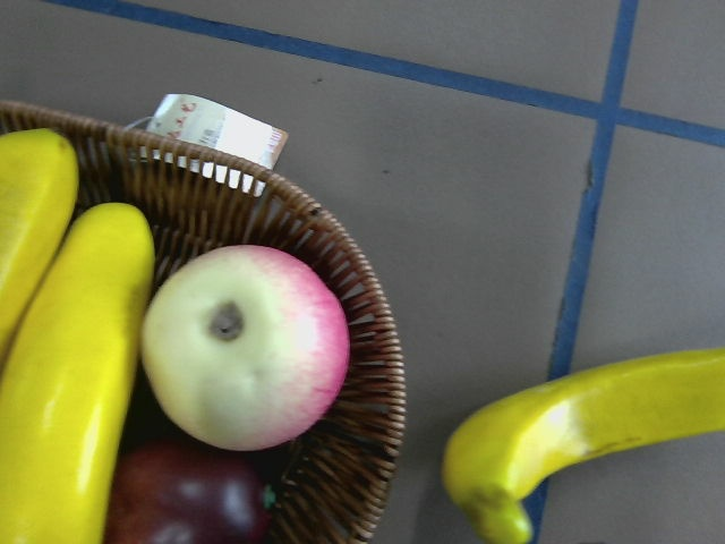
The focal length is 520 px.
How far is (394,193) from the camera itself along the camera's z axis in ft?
0.90

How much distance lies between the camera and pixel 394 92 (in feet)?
0.93

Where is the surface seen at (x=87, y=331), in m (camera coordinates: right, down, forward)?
(-0.094, 0.021, 0.179)

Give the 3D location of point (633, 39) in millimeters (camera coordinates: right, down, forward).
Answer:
(149, -128, 289)

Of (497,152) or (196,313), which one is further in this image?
(497,152)

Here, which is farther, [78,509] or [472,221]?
[472,221]

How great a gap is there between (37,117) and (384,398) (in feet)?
0.60

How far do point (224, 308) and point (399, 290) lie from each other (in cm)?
10.9

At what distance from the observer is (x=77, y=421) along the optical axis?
16.8 centimetres

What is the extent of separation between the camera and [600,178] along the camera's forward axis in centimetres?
27.6

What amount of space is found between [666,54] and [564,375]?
185 mm

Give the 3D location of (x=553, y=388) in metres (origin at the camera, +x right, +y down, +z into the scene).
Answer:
(0.083, 0.052, 0.229)

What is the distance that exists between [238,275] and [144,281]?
4.3 cm

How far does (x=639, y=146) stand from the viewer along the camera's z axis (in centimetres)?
27.8

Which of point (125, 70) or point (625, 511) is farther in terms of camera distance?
point (125, 70)

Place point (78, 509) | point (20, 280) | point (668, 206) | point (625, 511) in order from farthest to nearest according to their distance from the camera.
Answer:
point (668, 206) > point (625, 511) > point (20, 280) > point (78, 509)

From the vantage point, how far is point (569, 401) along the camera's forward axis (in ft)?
0.73

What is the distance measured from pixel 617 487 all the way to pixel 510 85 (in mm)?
212

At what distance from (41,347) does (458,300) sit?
7.12 inches

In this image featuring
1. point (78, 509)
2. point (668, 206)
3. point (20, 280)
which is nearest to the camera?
point (78, 509)

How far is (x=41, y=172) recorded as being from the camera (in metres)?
0.20

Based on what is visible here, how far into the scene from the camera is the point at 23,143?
20.2 centimetres

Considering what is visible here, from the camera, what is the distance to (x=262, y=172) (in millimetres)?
218
